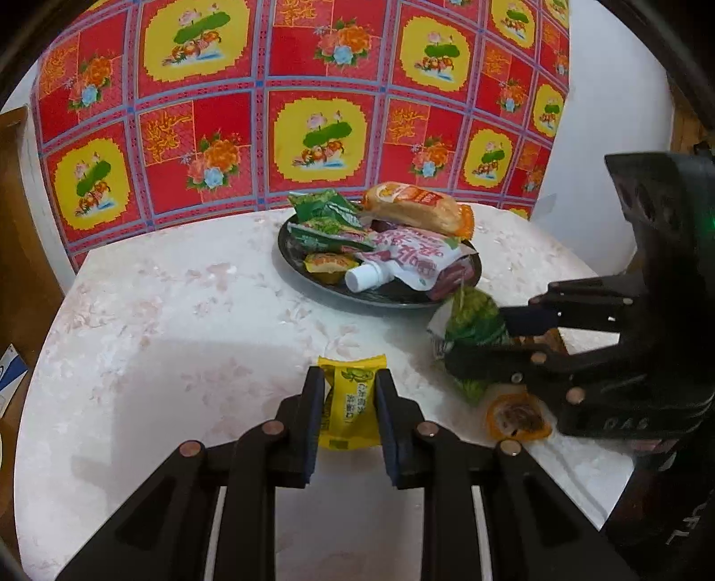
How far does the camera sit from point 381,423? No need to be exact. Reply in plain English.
4 inches from the camera.
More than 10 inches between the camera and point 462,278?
Nope
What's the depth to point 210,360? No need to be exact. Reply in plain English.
I'd estimate 6 inches.
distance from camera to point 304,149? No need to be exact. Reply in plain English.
11 inches, roughly.
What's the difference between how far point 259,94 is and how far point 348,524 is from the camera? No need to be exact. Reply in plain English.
It's 5 inches farther away.
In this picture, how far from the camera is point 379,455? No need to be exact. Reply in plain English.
Its depth is about 4 inches.
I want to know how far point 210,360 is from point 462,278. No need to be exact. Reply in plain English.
Close to 7 inches.
